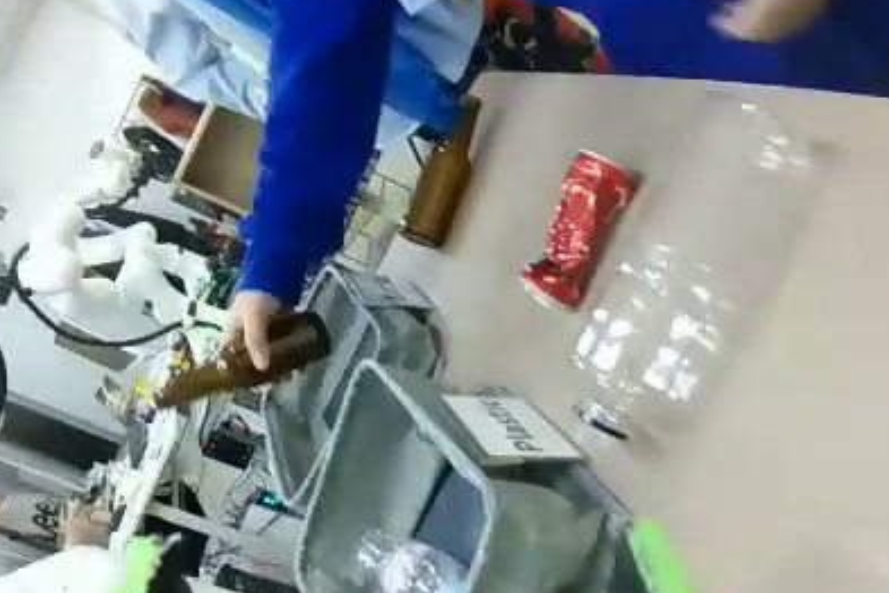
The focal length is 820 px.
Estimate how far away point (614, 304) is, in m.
0.60
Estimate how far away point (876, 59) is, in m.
0.59
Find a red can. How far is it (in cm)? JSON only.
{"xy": [577, 227], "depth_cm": 63.5}
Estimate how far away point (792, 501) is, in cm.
38.5
